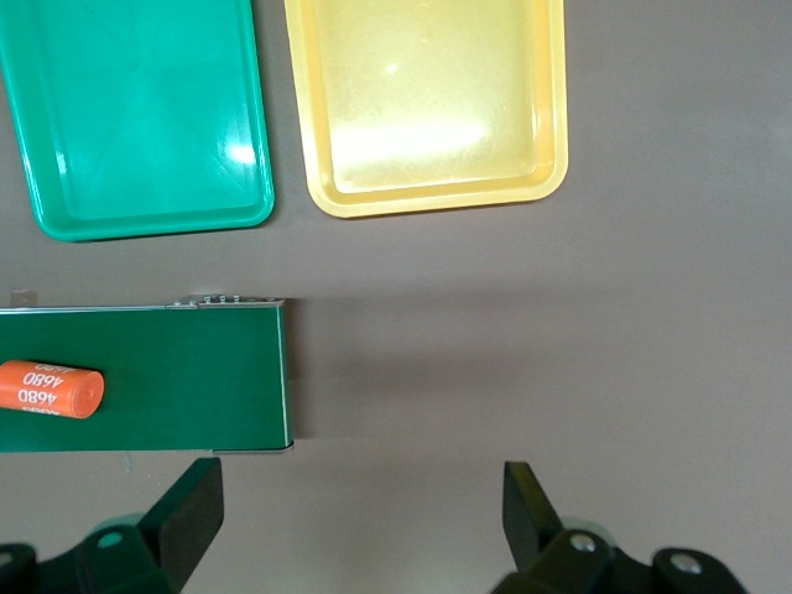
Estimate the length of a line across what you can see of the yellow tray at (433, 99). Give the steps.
Real size ~ 26.7 cm
Edge pixels: (299, 109), (565, 100)
Size in the image = sqrt((565 - 299)**2 + (109 - 100)**2) = 266 px
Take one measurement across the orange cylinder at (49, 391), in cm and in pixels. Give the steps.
Real size ~ 4.5 cm
Edge pixels: (47, 414), (53, 366)
Size in the image = sqrt((53 - 47)**2 + (414 - 366)**2) = 48 px
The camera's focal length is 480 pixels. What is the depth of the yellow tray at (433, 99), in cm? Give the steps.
Distance = focal length * real size / size in the image = 480 * 26.7 / 266 = 48.2 cm
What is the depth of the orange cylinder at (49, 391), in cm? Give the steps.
Distance = focal length * real size / size in the image = 480 * 4.5 / 48 = 45.0 cm
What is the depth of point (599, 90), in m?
0.492
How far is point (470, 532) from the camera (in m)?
0.586
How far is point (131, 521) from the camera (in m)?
0.582
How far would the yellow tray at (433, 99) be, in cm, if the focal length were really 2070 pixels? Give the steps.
Distance = focal length * real size / size in the image = 2070 * 26.7 / 266 = 207.8 cm
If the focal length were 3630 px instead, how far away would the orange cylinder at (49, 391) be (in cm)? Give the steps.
Distance = focal length * real size / size in the image = 3630 * 4.5 / 48 = 340.3 cm
